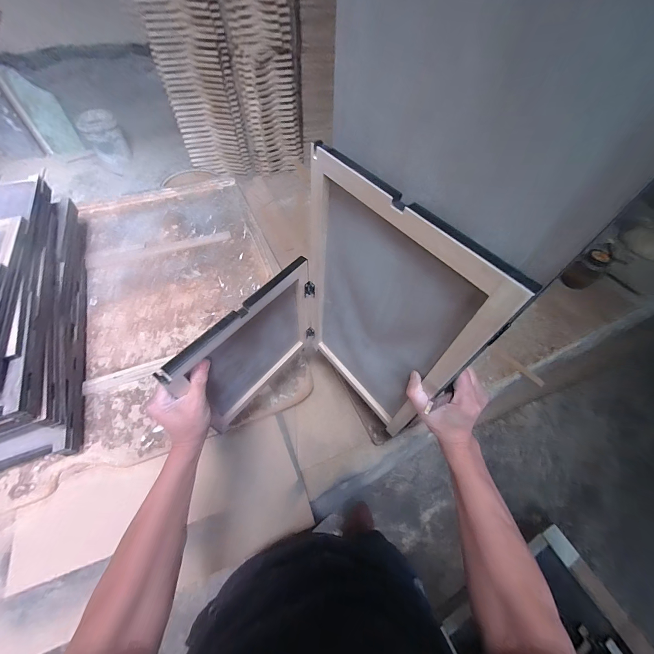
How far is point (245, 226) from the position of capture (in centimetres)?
105.2

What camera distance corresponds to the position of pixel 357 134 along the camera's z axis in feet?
0.987

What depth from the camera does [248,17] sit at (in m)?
1.666

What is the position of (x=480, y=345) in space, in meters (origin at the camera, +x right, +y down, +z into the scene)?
(0.155, 0.019, 0.293)

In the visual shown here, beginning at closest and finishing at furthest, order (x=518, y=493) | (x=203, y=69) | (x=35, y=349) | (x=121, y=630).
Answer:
1. (x=121, y=630)
2. (x=35, y=349)
3. (x=518, y=493)
4. (x=203, y=69)

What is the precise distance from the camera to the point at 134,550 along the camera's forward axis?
327 millimetres

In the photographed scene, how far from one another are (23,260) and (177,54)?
7.414ft

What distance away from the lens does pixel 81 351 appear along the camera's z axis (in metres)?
0.731

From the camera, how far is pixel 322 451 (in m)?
0.730

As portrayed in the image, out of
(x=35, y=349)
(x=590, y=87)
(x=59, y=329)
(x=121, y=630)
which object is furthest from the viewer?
(x=59, y=329)

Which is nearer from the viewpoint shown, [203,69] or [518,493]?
[518,493]

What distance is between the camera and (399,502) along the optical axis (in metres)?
1.242

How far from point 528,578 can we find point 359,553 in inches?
8.61

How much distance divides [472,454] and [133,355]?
800 mm

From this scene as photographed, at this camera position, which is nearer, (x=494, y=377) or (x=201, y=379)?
(x=201, y=379)

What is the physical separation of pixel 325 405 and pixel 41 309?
0.676m

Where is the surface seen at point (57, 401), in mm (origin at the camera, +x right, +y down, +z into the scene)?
(-533, 147, 575)

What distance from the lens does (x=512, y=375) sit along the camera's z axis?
0.830 metres

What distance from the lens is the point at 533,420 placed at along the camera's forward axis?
1.410m

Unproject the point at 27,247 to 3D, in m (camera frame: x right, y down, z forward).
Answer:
(-0.660, -0.174, 0.639)

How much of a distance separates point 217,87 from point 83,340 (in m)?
2.365

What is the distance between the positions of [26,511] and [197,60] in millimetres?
2721
